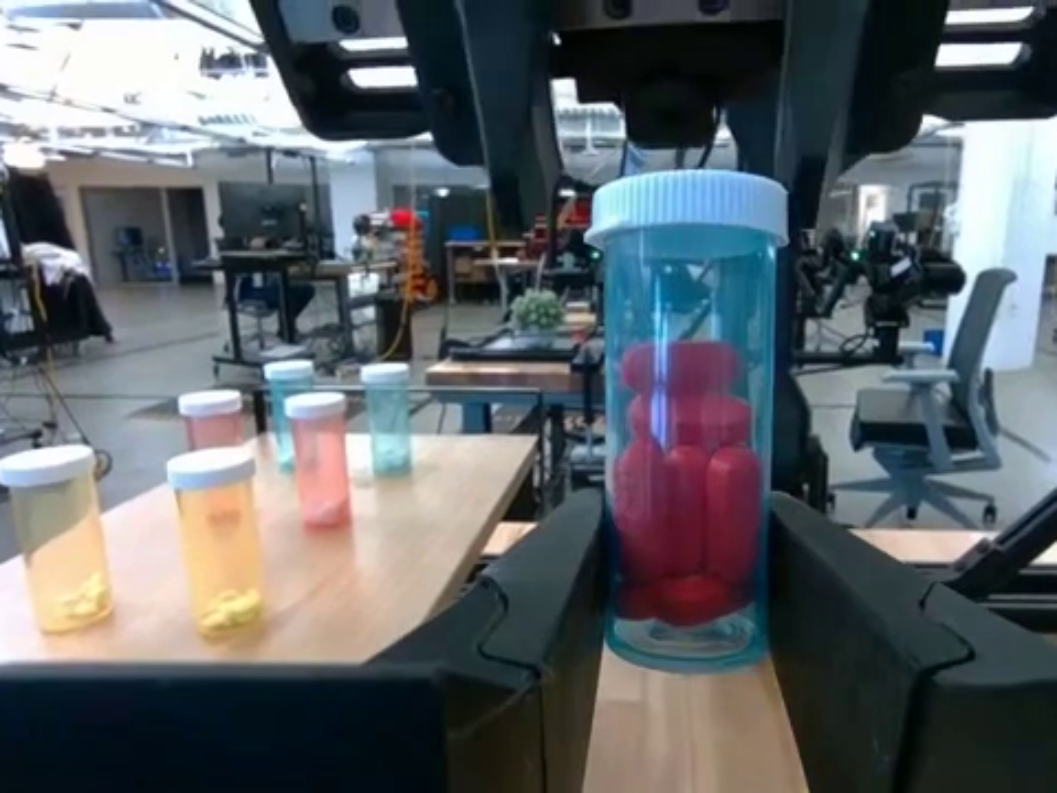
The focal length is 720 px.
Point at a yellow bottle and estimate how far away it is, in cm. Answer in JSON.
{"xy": [210, 474], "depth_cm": 23.2}
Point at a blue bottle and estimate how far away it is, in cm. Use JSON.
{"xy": [690, 223], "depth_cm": 9.4}
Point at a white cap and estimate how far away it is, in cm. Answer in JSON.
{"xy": [42, 465], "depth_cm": 23.7}
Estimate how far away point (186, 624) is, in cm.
25.0
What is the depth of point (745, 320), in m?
0.097
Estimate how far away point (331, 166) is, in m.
4.692
